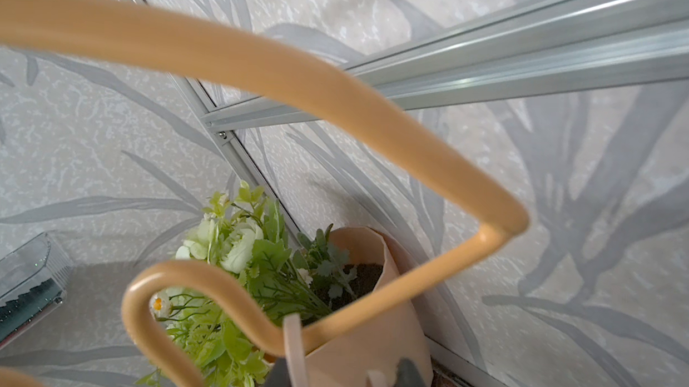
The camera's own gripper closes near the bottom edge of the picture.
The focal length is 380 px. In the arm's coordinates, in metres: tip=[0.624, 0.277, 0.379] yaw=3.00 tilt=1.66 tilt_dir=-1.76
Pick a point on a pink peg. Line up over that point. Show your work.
Pink peg: at (298, 372)
Spot straight below the gripper: (343, 372)
Gap right in the image ~ -0.004 m
Gap up in the image ~ -0.010 m
Image right, in the arm's axes = (cos(yaw), sin(yaw)) = (cos(3.00), sin(3.00)) = (-0.990, 0.141)
Image up, in the arm's axes = (-sin(yaw), cos(yaw)) = (-0.141, -0.990)
Move = gap right * image right + gap up * image up = -0.004 * (-0.990, 0.141) + (-0.010) * (-0.141, -0.990) = (0.005, 0.009) m
New position = tip + move = (0.624, 0.277) + (0.005, 0.009) = (0.629, 0.286) m
Distance to move = sqrt(0.005**2 + 0.009**2) = 0.010 m
Lined up before moving (within 0.02 m)? 0.010 < 0.02, so yes
